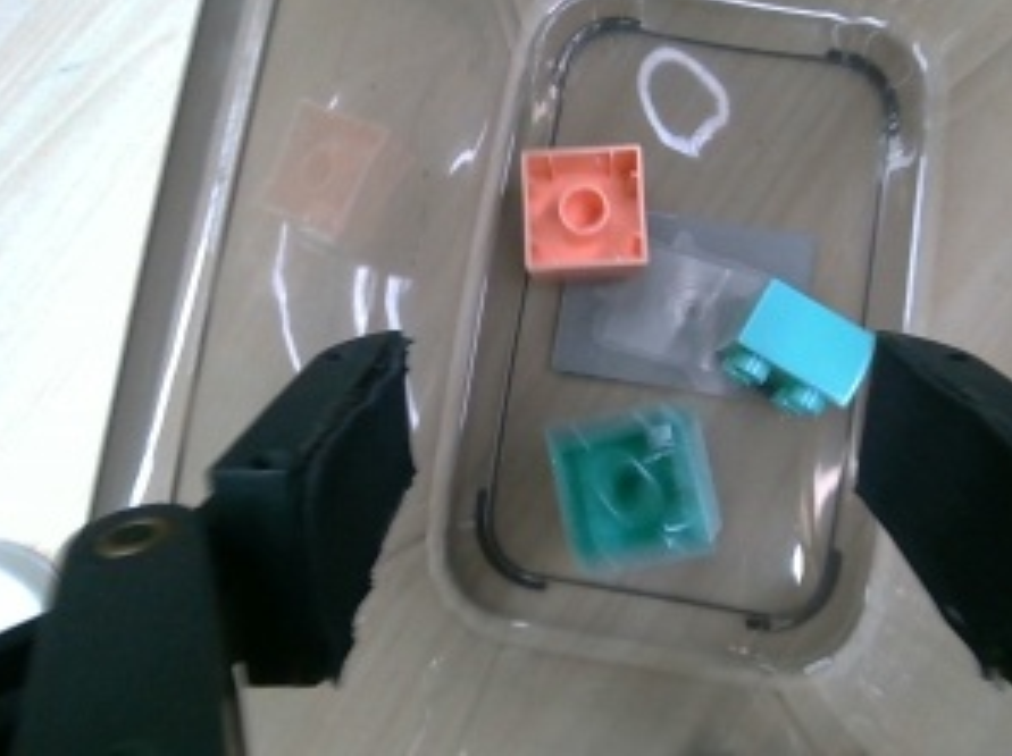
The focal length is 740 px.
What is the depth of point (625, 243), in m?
0.20
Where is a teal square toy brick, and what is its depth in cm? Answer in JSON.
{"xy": [628, 458], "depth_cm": 18.9}
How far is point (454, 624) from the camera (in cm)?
21.3
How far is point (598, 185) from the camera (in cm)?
19.9
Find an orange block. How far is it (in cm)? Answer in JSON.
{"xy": [584, 182], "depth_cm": 19.9}
